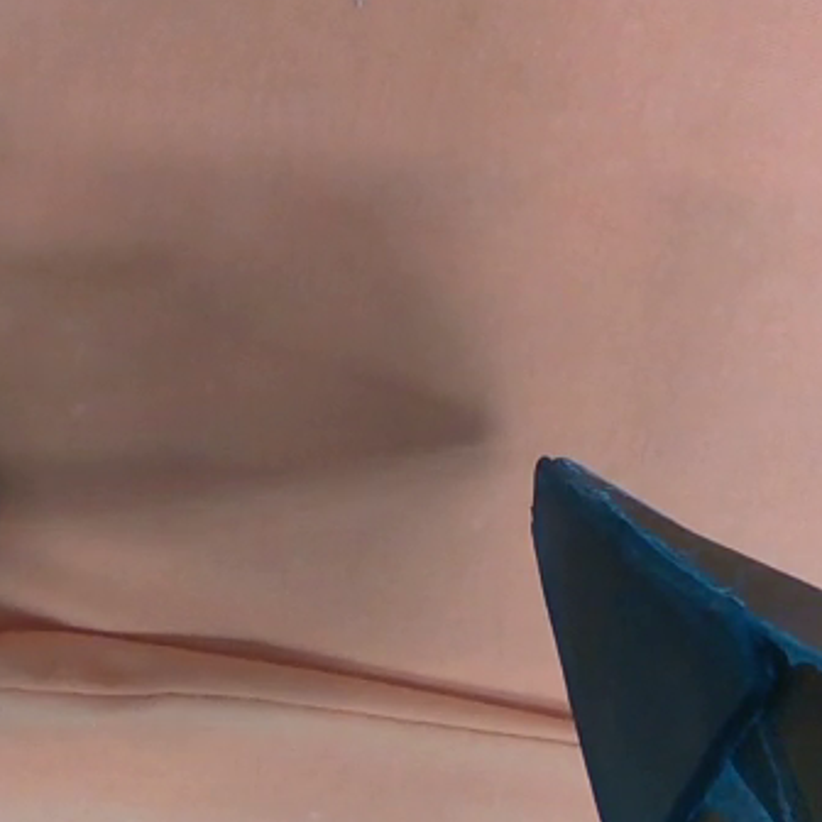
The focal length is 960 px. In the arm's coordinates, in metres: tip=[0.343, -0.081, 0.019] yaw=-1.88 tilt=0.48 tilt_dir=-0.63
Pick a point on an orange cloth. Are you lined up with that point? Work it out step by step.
Orange cloth: pixel (253, 135)
Going straight down, the gripper lands at: (245, 449)
Error right in the image ≈ 0.001 m
Error up in the image ≈ 0.052 m
Image right, in the arm's axes = (cos(yaw), sin(yaw)) = (cos(-1.88), sin(-1.88)) = (-0.304, -0.953)
Image up, in the arm's axes = (-sin(yaw), cos(yaw)) = (0.953, -0.304)
Move = error right · image right + error up · image up = 0.001 · (-0.304, -0.953) + 0.052 · (0.953, -0.304) = (0.049, -0.017) m
Target = tip + move = (0.343, -0.081) + (0.049, -0.017) = (0.392, -0.098) m
Length of the move = √(0.049² + (-0.017)²) = 0.052 m
Lined up (within 0.02 m)? 0.052 ≥ 0.02, so no
